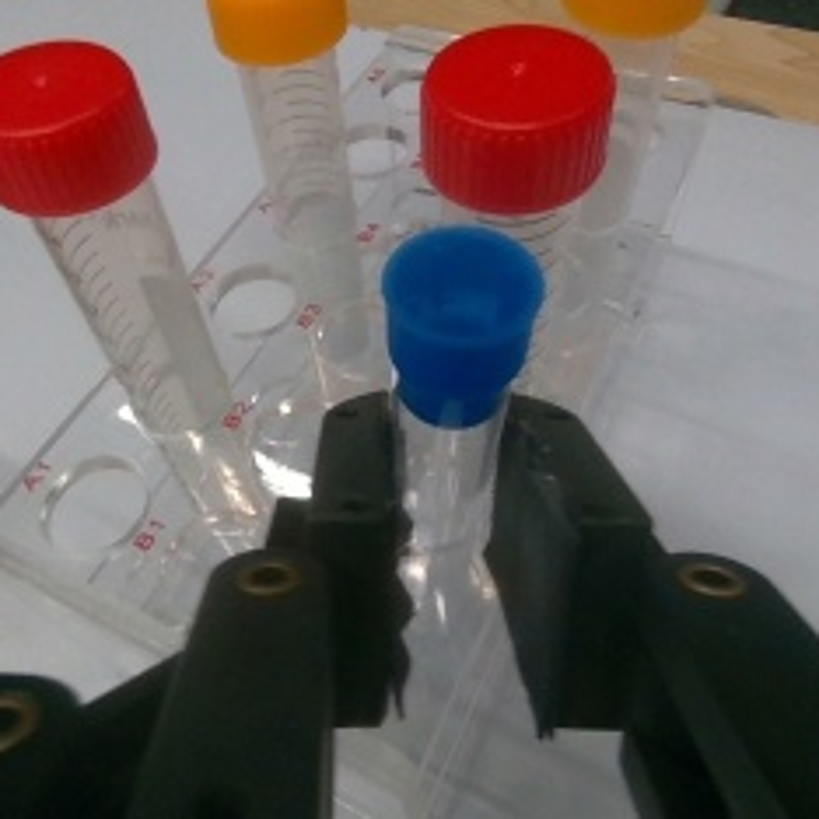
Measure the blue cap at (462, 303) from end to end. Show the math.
Physical span ≈ 1.9 cm
Edge pixels: (462, 229), (462, 425)
Span in the image = 425 − 229 = 196 px
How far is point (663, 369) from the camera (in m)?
0.213
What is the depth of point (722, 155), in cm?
26.2
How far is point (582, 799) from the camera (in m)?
0.153
